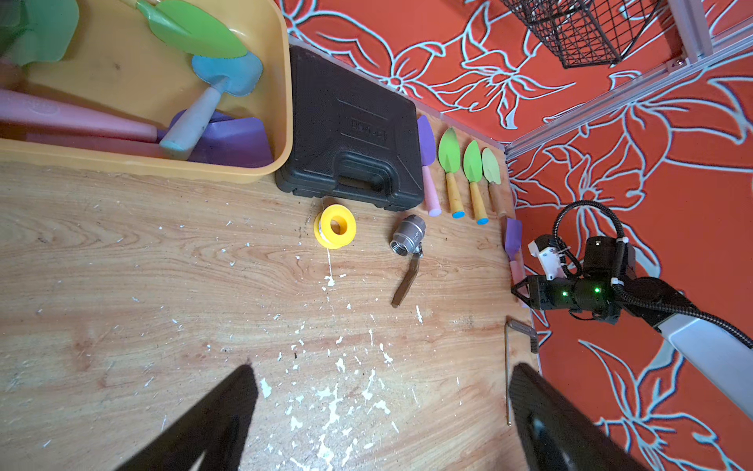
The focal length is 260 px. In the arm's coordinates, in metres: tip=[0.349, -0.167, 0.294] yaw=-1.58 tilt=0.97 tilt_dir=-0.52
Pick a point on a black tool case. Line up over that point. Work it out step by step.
Black tool case: at (357, 152)
Going straight down, the gripper lands at: (243, 342)
Gap right in the picture ≈ 0.100 m
Gap up in the picture ≈ 0.236 m
Picture right, in the arm's axes = (cos(yaw), sin(yaw)) = (cos(-1.58), sin(-1.58)) = (-0.009, -1.000)
Picture up, in the arm's axes = (-sin(yaw), cos(yaw)) = (1.000, -0.009)
Move = gap right × picture right + gap up × picture up = 0.100 × (-0.009, -1.000) + 0.236 × (1.000, -0.009) = (0.235, -0.102) m
Target = tip + move = (0.349, -0.167) + (0.235, -0.102) = (0.584, -0.269) m
Distance to move = √(0.235² + (-0.102)²) = 0.256 m
Lined up before moving (within 0.02 m)? 0.256 ≥ 0.02, so no
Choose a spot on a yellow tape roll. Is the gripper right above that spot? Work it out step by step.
Yellow tape roll: at (333, 239)
Going straight down, the gripper lands at: (243, 342)
Gap right in the picture ≈ 0.092 m
Gap up in the picture ≈ 0.124 m
Picture right, in the arm's axes = (cos(yaw), sin(yaw)) = (cos(-1.58), sin(-1.58)) = (-0.009, -1.000)
Picture up, in the arm's axes = (-sin(yaw), cos(yaw)) = (1.000, -0.009)
Move = gap right × picture right + gap up × picture up = 0.092 × (-0.009, -1.000) + 0.124 × (1.000, -0.009) = (0.123, -0.093) m
Target = tip + move = (0.349, -0.167) + (0.123, -0.093) = (0.472, -0.260) m
Distance to move = √(0.123² + (-0.093)²) = 0.154 m
Lined up (within 0.02 m)? 0.154 ≥ 0.02, so no
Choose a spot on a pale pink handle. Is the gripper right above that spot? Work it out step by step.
Pale pink handle: at (435, 210)
Going straight down, the gripper lands at: (243, 342)
Gap right in the picture ≈ 0.289 m
Gap up in the picture ≈ 0.208 m
Picture right, in the arm's axes = (cos(yaw), sin(yaw)) = (cos(-1.58), sin(-1.58)) = (-0.009, -1.000)
Picture up, in the arm's axes = (-sin(yaw), cos(yaw)) = (1.000, -0.009)
Move = gap right × picture right + gap up × picture up = 0.289 × (-0.009, -1.000) + 0.208 × (1.000, -0.009) = (0.205, -0.291) m
Target = tip + move = (0.349, -0.167) + (0.205, -0.291) = (0.554, -0.458) m
Distance to move = √(0.205² + (-0.291)²) = 0.356 m
Lined up (within 0.02 m)? 0.356 ≥ 0.02, so no
